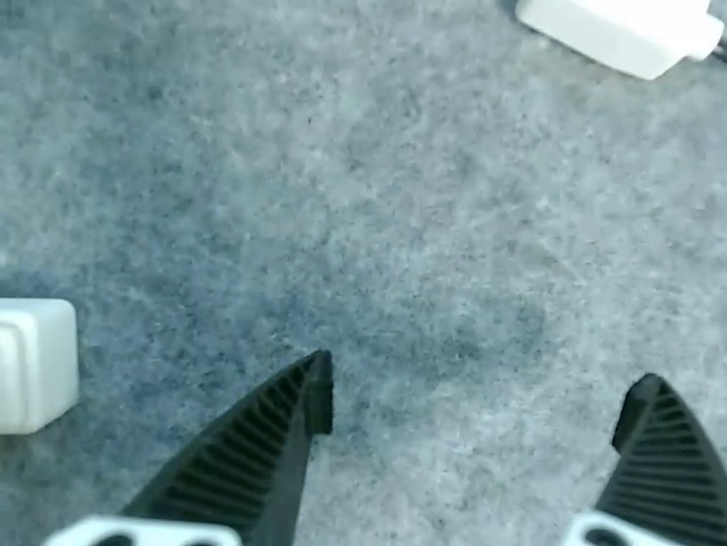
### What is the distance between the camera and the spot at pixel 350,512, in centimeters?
Roughly 13.3 centimeters.

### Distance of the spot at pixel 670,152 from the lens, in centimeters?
Depth: 15.5 centimeters.

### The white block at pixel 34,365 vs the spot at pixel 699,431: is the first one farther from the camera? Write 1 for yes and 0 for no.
1

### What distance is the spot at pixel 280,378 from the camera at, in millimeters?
I'd estimate 112 millimeters.

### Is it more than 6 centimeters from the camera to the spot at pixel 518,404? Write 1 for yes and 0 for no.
1

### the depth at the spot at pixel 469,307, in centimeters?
Roughly 14.4 centimeters.

